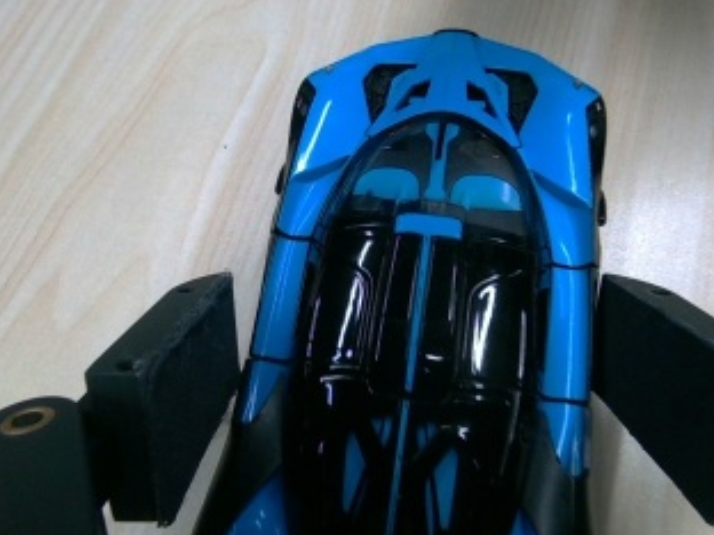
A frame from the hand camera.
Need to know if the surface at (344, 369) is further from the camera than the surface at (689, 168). nope
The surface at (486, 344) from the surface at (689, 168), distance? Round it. 9 centimeters
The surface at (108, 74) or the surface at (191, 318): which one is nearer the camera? the surface at (191, 318)
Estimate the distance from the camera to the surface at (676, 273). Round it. 11 centimeters
